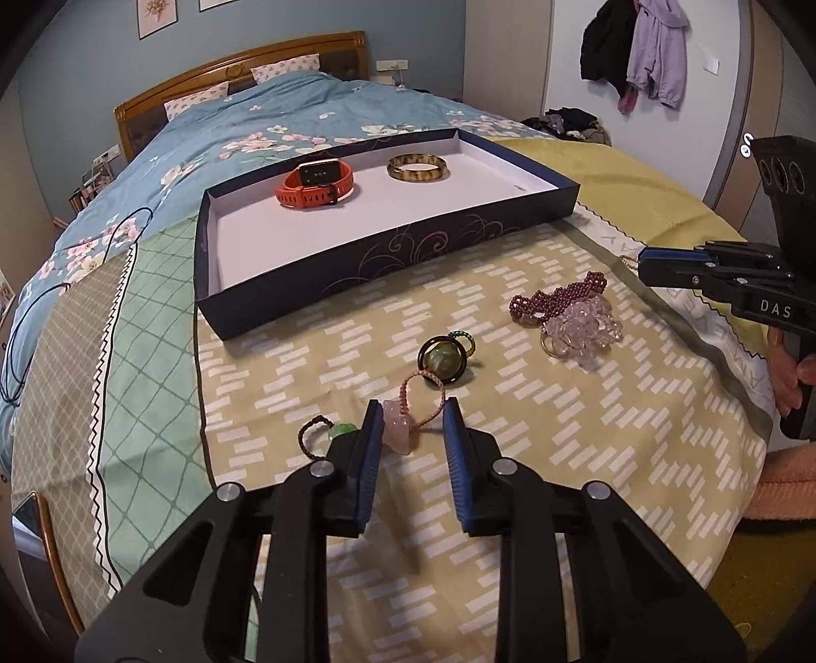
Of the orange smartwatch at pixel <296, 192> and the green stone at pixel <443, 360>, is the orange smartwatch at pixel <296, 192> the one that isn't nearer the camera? yes
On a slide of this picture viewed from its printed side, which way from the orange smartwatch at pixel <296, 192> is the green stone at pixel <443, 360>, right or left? right
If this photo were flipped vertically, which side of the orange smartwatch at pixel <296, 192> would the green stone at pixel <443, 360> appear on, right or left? right
